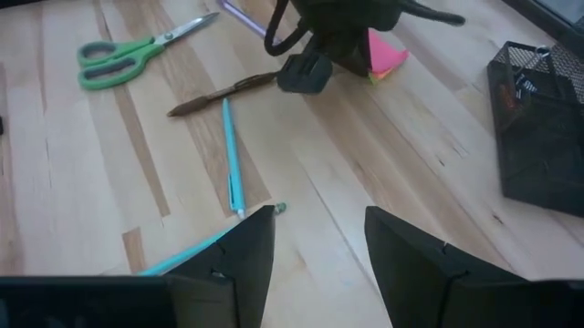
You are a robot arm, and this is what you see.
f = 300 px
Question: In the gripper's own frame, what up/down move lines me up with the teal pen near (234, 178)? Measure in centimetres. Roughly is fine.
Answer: Shift 6 centimetres down.

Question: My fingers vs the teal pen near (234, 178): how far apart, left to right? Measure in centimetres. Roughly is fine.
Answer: About 7 centimetres left.

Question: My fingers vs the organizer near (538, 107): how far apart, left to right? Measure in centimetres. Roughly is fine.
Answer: About 26 centimetres right.

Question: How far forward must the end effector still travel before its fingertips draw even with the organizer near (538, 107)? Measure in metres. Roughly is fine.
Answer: The organizer near (538, 107): 0.23 metres.

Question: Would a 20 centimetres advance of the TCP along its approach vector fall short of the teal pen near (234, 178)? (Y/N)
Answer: N

